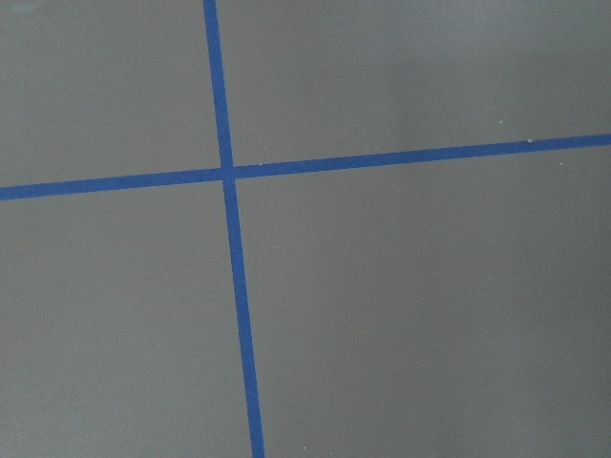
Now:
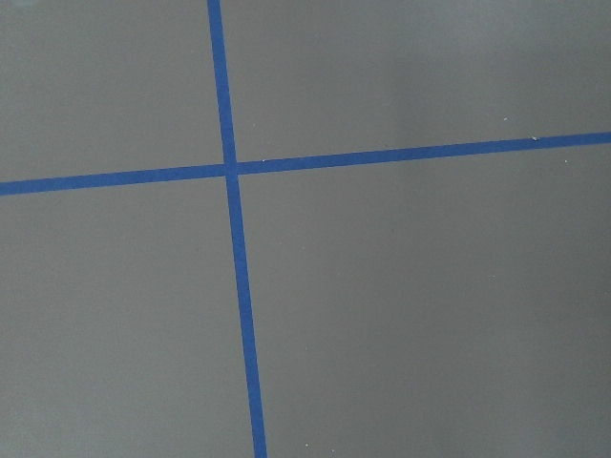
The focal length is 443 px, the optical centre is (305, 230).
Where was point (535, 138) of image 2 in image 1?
[530, 141]
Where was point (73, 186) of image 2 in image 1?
[71, 191]
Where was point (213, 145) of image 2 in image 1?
[210, 149]
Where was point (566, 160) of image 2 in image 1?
[562, 162]
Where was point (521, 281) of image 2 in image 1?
[518, 283]
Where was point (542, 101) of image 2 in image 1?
[538, 104]
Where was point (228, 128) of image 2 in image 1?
[225, 132]
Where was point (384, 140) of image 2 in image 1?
[380, 144]
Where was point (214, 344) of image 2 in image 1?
[212, 348]
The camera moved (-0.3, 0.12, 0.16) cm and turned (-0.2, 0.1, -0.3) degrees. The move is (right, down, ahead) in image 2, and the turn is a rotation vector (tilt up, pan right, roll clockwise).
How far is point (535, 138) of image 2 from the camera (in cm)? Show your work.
Same point in image 1: (530, 141)
Lens distortion: small
Corrected for the turn = (530, 141) rotated by (0.2, -0.1, 0.3) degrees = (530, 141)
Disparity in x = 530 - 535 = -5 px, too small to triangulate
Depth: about 39.3 cm
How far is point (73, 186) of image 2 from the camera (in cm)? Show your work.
Same point in image 1: (71, 191)
Lens distortion: small
Corrected for the turn = (71, 191) rotated by (0.2, -0.1, 0.3) degrees = (70, 188)
Disparity in x = 70 - 73 = -3 px, too small to triangulate
Depth: about 34.9 cm
